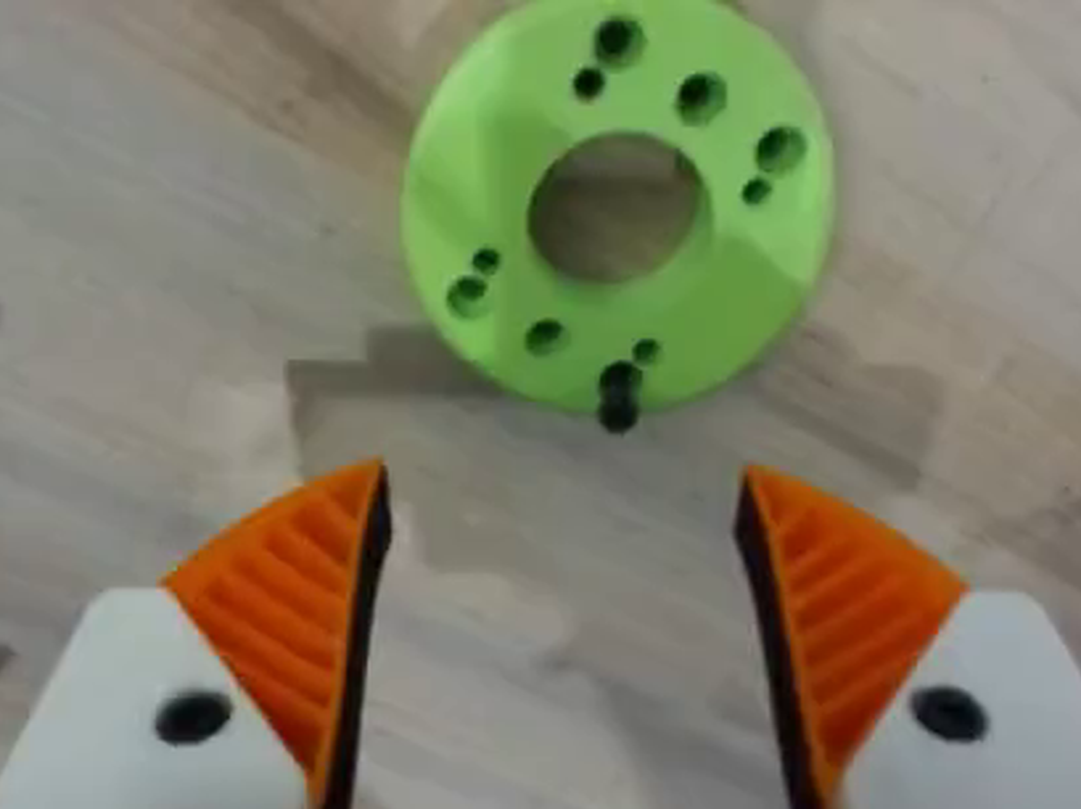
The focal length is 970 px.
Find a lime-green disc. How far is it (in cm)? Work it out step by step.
Position in the image: (585, 70)
Edges: (403, 206), (831, 206)
Apparent size = 831 - 403 = 428 px
Real size: about 8.6 cm
Distance from the camera = focal length * real size / apparent size = 970 * 8.6 / 428 = 19.5 cm
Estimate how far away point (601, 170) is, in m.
0.208
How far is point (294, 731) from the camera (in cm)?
13.8
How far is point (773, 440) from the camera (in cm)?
24.4
